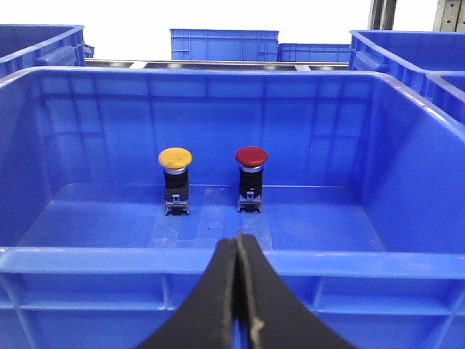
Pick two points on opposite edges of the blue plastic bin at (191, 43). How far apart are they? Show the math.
Actual size ≈ 36.7 cm
Edges: (171, 44), (276, 46)
Size in the image = √((276 - 171)² + (46 - 44)²) = 105 px
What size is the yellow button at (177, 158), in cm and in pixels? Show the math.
Actual size ≈ 3.7 cm
Edges: (158, 158), (192, 158)
Size in the image = 192 - 158 = 34 px
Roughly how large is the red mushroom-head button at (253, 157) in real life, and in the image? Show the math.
Actual size ≈ 3.7 cm
Edges: (235, 157), (267, 157)
Size in the image = 267 - 235 = 32 px
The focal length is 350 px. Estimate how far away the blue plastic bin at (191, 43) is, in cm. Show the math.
Depth = focal length · actual size / size in the image = 350 · 36.7 / 105 = 122.3 cm
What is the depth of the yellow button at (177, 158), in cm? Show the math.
Depth = focal length · actual size / size in the image = 350 · 3.7 / 34 = 38.1 cm
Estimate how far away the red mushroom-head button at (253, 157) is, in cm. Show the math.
Depth = focal length · actual size / size in the image = 350 · 3.7 / 32 = 40.5 cm
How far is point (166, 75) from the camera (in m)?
0.408
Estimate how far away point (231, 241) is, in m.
0.109
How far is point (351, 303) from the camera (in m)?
0.188
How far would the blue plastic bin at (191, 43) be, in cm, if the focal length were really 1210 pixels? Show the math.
Depth = focal length · actual size / size in the image = 1210 · 36.7 / 105 = 422.9 cm
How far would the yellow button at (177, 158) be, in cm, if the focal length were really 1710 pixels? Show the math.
Depth = focal length · actual size / size in the image = 1710 · 3.7 / 34 = 186.1 cm
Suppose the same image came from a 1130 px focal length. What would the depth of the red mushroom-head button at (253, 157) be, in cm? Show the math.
Depth = focal length · actual size / size in the image = 1130 · 3.7 / 32 = 130.7 cm
